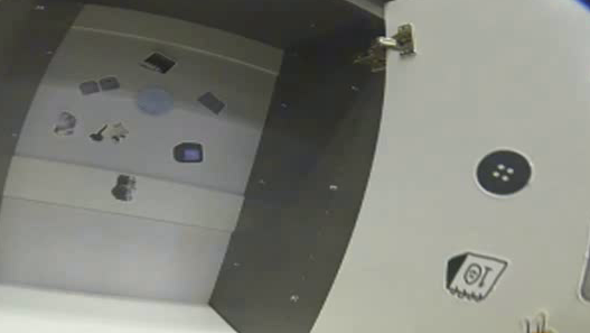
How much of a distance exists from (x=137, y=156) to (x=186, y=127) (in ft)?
0.33

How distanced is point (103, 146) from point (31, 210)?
16.0 centimetres

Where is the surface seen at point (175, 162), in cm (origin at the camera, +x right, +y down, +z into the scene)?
(-19.3, -1.2, 57.8)

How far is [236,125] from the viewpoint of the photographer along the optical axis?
2.083ft

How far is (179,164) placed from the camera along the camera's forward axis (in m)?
0.58

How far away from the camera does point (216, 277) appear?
61.1 centimetres

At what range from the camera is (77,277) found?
474 millimetres

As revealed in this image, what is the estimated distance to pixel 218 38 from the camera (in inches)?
24.15

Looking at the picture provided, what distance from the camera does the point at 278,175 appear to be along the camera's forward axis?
557 mm

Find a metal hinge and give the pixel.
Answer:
(399,43)

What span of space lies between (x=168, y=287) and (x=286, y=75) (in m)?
0.47

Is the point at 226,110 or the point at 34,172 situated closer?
the point at 34,172

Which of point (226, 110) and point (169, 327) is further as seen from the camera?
point (226, 110)

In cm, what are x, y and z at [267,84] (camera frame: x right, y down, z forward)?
(-4.3, -17.2, 66.2)

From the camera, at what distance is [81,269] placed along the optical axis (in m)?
0.48

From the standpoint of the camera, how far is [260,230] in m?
0.55

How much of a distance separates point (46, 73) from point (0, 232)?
297mm
